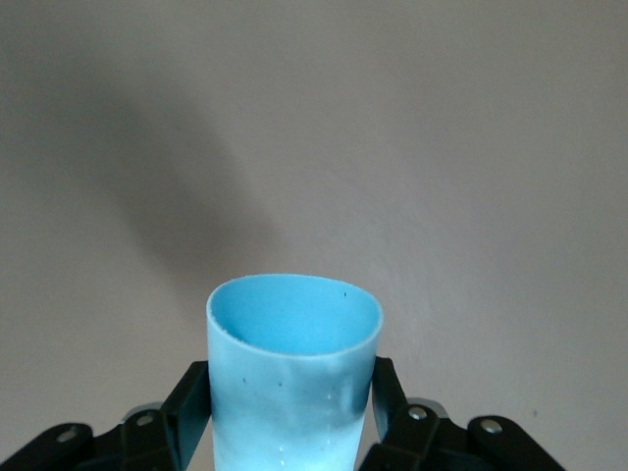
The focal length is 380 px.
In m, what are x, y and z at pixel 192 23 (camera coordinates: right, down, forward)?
(-0.090, -0.155, 0.273)

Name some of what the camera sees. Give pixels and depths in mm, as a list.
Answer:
- cup (292, 368): 124 mm

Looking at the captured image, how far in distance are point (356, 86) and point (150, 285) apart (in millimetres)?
220

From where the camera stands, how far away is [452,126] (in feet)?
0.995

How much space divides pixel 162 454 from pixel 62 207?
25.3cm

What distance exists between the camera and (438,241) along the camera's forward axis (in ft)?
1.033

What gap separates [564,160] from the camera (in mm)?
318

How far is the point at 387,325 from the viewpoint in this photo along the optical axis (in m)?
0.319

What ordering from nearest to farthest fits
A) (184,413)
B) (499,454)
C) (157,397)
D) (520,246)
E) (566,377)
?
(499,454), (184,413), (157,397), (520,246), (566,377)

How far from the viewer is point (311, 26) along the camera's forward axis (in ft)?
0.923

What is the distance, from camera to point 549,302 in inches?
13.19

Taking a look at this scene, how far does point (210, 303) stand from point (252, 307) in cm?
3.5

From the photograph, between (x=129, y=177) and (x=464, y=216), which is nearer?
(x=129, y=177)

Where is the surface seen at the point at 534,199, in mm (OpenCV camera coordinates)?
(185, -32, 320)

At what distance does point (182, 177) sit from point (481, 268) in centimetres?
25.5

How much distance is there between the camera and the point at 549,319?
337 millimetres

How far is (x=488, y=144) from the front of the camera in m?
0.309

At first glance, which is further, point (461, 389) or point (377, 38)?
point (461, 389)
